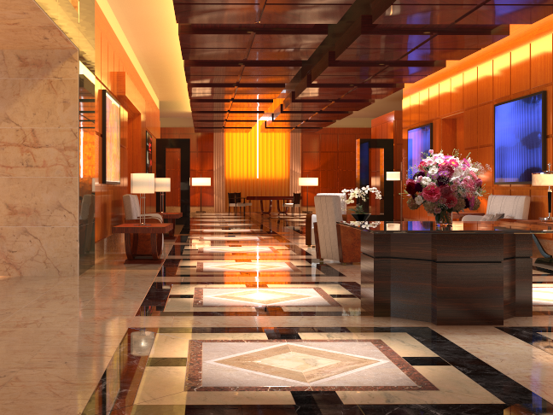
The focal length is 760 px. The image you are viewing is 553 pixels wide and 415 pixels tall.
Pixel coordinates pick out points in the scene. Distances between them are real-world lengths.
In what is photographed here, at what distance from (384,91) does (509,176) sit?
490 cm

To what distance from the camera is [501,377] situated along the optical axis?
174 inches

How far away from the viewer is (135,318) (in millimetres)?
6143

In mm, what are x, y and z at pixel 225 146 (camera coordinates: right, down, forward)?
(-2248, -2697, 33284)

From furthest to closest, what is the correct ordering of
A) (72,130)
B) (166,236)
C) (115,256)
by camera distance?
(166,236), (115,256), (72,130)

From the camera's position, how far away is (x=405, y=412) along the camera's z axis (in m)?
3.68

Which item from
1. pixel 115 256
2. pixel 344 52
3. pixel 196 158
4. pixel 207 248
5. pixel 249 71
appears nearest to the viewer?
pixel 115 256

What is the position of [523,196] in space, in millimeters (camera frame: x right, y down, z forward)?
(3919, -176, 12426)

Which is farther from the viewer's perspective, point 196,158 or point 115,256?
point 196,158

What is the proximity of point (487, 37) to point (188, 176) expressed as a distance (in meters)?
11.9

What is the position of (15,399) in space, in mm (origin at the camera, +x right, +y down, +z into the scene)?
(-1313, 967, 3742)

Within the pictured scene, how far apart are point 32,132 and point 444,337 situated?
5648 millimetres

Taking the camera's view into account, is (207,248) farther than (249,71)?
No

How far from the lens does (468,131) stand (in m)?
15.6

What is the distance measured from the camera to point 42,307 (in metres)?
6.60

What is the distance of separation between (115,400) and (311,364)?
1.34 m

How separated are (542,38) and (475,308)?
7608mm

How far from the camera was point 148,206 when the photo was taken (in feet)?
69.6

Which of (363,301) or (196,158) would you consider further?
(196,158)

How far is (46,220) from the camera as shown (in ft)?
29.4

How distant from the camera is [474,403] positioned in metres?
3.86

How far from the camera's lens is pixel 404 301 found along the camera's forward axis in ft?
20.6

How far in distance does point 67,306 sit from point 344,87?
11298mm
